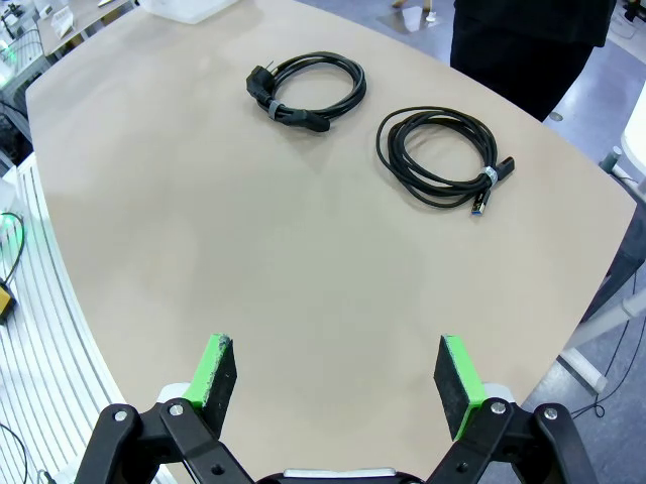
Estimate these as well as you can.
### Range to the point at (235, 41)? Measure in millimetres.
571 millimetres

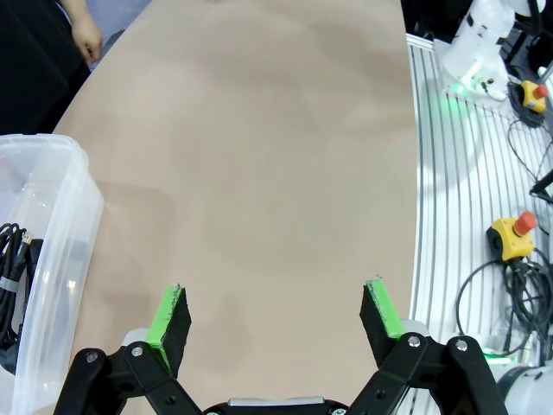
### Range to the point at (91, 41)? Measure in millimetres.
605 millimetres

